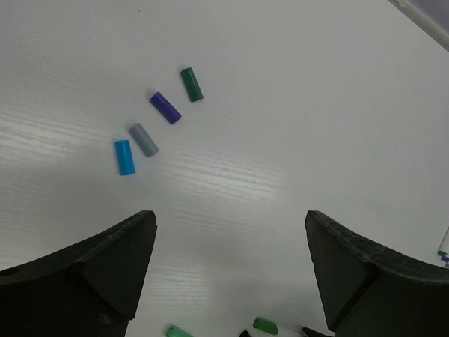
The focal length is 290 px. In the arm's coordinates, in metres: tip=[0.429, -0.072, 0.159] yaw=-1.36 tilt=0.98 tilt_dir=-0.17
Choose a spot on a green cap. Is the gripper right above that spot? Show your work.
Green cap: at (175, 333)
Where the gripper would land: (162, 199)
Error right in the picture ≈ 0.012 m
Error up in the picture ≈ -0.134 m
Picture right, in the arm's axes = (cos(yaw), sin(yaw)) = (cos(-1.36), sin(-1.36)) = (0.209, -0.978)
Picture up, in the arm's axes = (-sin(yaw), cos(yaw)) = (0.978, 0.209)
Move = error right × picture right + error up × picture up = 0.012 × (0.209, -0.978) + (-0.134) × (0.978, 0.209) = (-0.129, -0.040) m
New position = tip + move = (0.429, -0.072) + (-0.129, -0.040) = (0.300, -0.112) m
Distance to move = √((-0.129)² + (-0.040)²) = 0.135 m
Lined up (within 0.02 m)? 0.135 ≥ 0.02, so no
